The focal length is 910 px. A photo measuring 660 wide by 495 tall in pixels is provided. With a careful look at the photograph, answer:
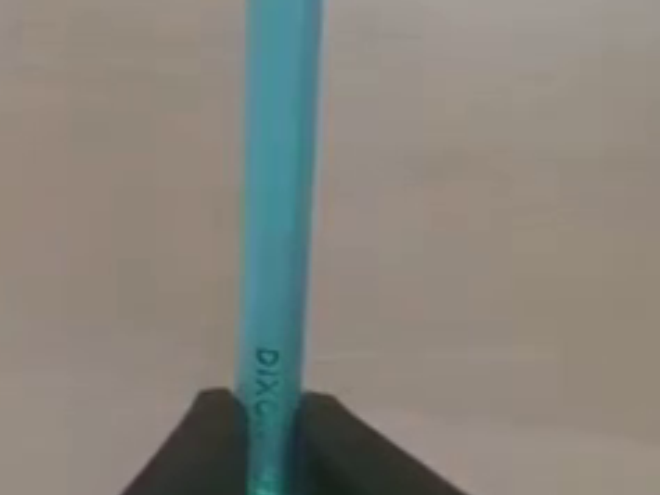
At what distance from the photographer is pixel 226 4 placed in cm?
15.5

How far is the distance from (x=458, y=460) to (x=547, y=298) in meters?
0.039

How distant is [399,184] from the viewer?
172mm

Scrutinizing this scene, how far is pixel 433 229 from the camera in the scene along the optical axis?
0.177 m

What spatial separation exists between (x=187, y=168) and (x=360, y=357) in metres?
0.052

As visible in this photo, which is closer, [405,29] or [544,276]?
[405,29]

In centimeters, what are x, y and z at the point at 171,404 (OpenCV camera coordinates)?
(-3.2, 3.2, 17.8)

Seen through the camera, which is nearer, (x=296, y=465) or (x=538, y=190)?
(x=296, y=465)

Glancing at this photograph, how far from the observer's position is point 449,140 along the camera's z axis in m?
0.171

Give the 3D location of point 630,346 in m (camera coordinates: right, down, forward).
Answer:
(0.060, 0.020, 0.194)

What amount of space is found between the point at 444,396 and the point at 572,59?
0.069 metres

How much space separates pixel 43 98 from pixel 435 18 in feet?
0.229

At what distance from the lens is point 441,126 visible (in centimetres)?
17.0

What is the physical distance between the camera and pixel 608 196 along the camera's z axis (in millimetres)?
181

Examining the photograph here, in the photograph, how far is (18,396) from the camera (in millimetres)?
171

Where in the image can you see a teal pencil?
(285, 95)

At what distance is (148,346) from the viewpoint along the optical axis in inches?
6.83

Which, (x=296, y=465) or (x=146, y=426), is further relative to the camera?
(x=146, y=426)
